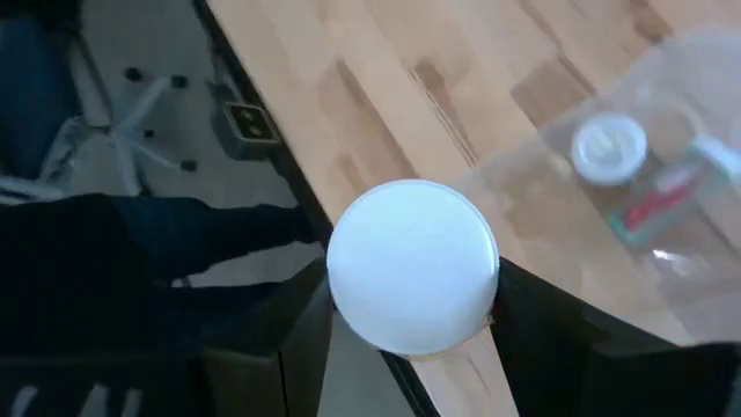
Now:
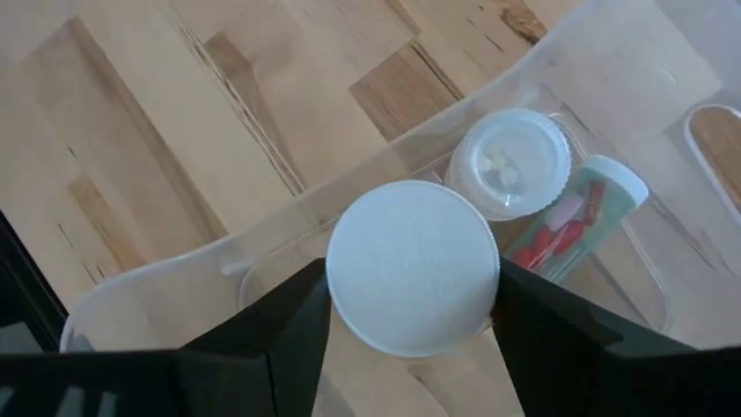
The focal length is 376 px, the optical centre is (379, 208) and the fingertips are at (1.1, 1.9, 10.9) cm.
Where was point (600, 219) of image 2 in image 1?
[705, 184]
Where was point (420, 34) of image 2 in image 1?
[563, 45]
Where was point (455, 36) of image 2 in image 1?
[591, 46]
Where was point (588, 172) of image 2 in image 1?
[694, 149]
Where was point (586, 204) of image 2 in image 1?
[693, 173]
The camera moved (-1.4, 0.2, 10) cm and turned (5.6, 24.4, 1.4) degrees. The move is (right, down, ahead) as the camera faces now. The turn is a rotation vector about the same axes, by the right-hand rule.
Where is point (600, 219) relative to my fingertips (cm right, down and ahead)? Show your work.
Same point in image 1: (705, 184)
Lens distortion: small
Corrected for the turn = (705, 184) rotated by (-5.6, -24.4, -1.4) degrees = (490, 218)
Disparity in x = 490 - 600 = -110 px
Pixels from centre = 490 - 379 = 111 px
Depth = (focal length · move right - pixels from centre · move ahead) / disparity = (376 · (-1.4) - 111 · 10) / (-110) = (-526.4 - 1110) / (-110) = -1636.4 / (-110) = 14.9 cm
Right of the camera = (x - centre x) · depth / focal length = (600 - 379) · 14.9 / 376 = 8.8 cm
Down from the camera = (y - centre y) · depth / focal length = (219 - 208) · 14.9 / 376 = 0.4 cm
From the fingertips = (right, down, depth) - fingertips = (8.8, 0.4, 14.9) - (1.1, 1.9, 10.9) = (7.7, -1.5, 4.0) cm
Between the fingers? no
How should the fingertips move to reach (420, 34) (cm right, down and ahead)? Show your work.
Same point in image 1: (563, 45)
Lens distortion: small
Corrected for the turn = (563, 45) rotated by (-5.6, -24.4, -1.4) degrees = (384, 99)
Disparity in y = 99 - 34 = 65 px
Pixels from centre = 99 - 208 = -109 px
Depth = (focal length · move down - pixels from centre · move ahead) / disparity = (376 · 0.2 - (-109) · 10) / 65 = (75.2 - (-1090)) / 65 = 1165.2 / 65 = 17.9 cm
Right of the camera = (x - centre x) · depth / focal length = (420 - 379) · 17.9 / 376 = 2.0 cm
Down from the camera = (y - centre y) · depth / focal length = (34 - 208) · 17.9 / 376 = -8.3 cm
From the fingertips = (right, down, depth) - fingertips = (2.0, -8.3, 17.9) - (1.1, 1.9, 10.9) = (0.9, -10.2, 7.0) cm
Between the fingers? no
